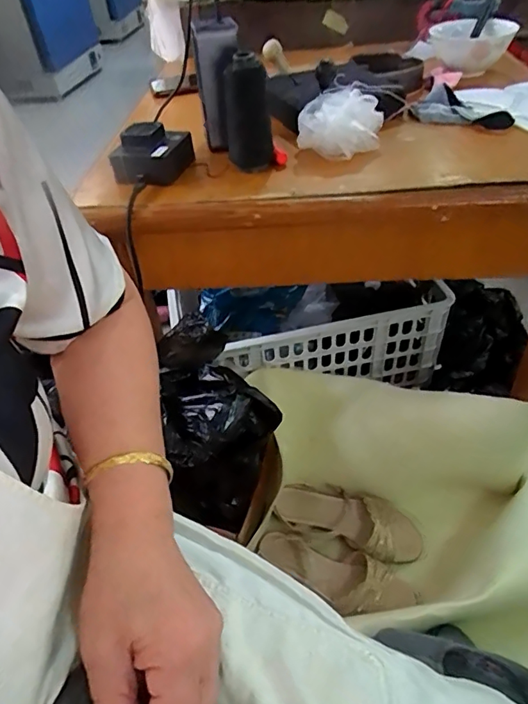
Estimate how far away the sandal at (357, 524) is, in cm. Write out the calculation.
Endpoints: (278, 494), (423, 544)
Real size ≈ 25.1 cm
Size in pixels = √((423 - 278)² + (544 - 494)²) = 153 px
Focal length ≈ 490 px
Distance = focal length × real size / size in pixels = 490 × 25.1 / 153 = 80.4 cm
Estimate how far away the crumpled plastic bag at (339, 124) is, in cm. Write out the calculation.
Endpoints: (297, 122), (383, 122)
Real size ≈ 9.8 cm
Size in pixels = 383 - 297 = 86 px
Distance = focal length × real size / size in pixels = 490 × 9.8 / 86 = 55.8 cm
